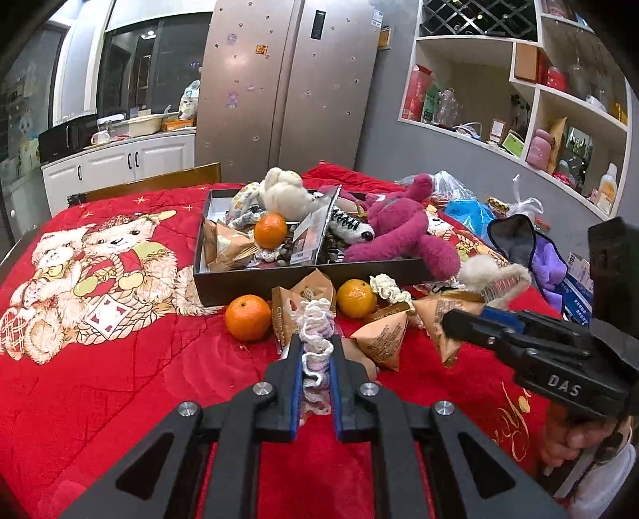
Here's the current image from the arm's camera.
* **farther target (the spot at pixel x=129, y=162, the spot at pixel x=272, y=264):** The spot at pixel x=129, y=162
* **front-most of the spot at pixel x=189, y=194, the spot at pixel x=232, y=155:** The spot at pixel x=189, y=194
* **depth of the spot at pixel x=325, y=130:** 116.3 cm
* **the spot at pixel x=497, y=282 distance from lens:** 23.1 cm
